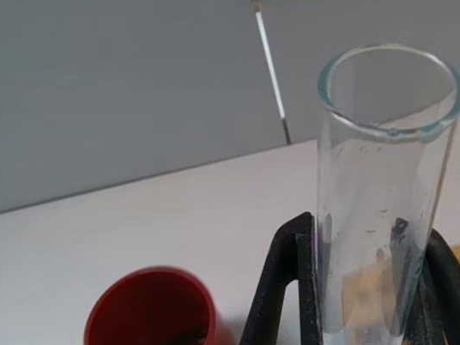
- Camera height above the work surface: 38.8 cm
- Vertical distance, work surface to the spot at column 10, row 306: 0.0 cm
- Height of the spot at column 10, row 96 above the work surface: 12.4 cm
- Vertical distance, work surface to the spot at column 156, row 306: 5.7 cm
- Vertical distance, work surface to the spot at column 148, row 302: 6.6 cm
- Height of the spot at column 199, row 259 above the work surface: 0.0 cm
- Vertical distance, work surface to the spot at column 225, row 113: 5.7 cm
